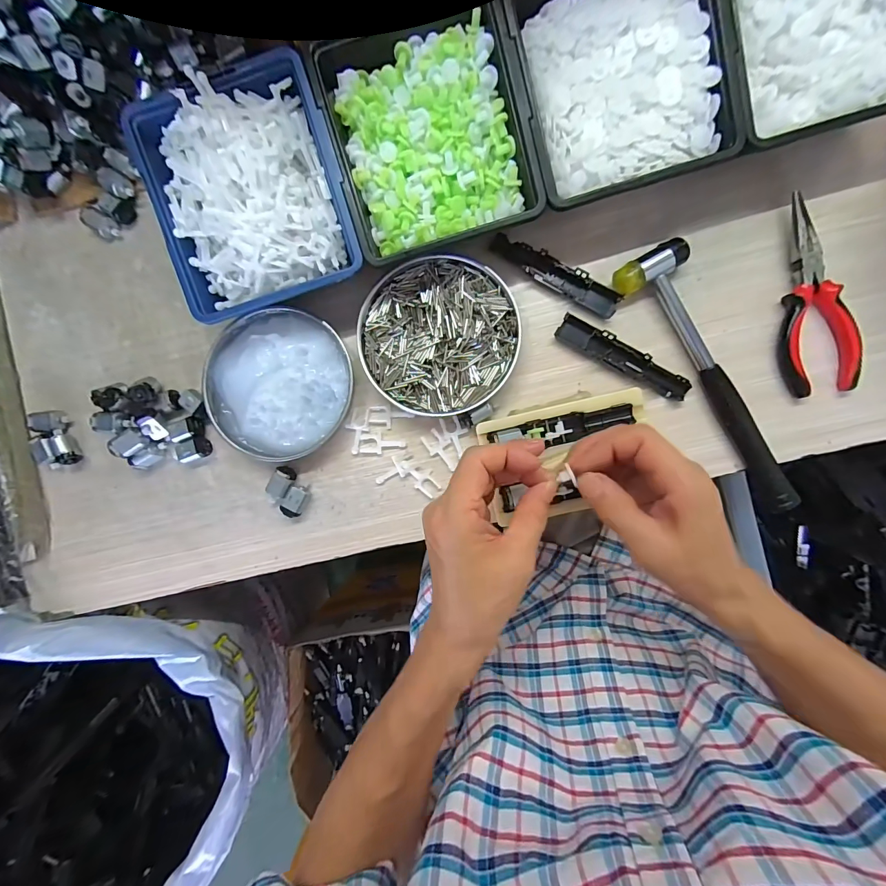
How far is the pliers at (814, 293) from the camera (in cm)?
31.9
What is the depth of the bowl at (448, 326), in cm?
33.3
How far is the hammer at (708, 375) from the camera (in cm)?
32.0
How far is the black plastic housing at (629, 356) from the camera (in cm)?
33.4
